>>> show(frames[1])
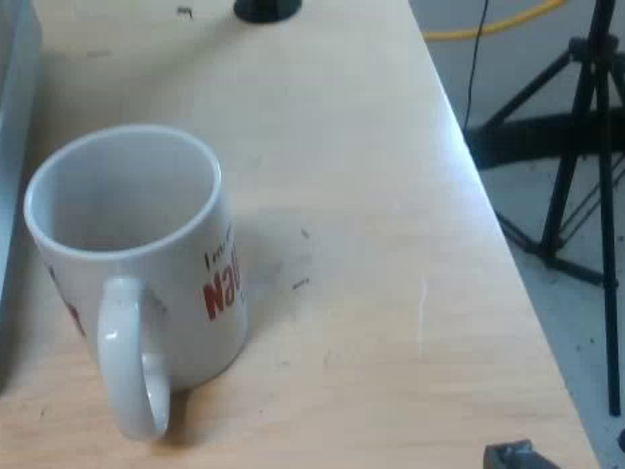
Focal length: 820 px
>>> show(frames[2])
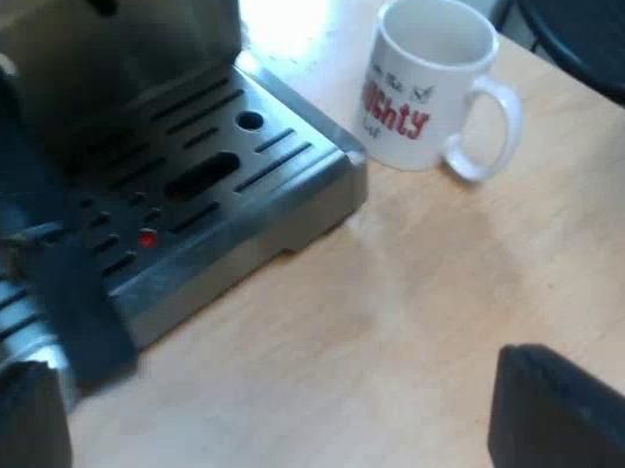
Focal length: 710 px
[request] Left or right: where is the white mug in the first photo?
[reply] Left.
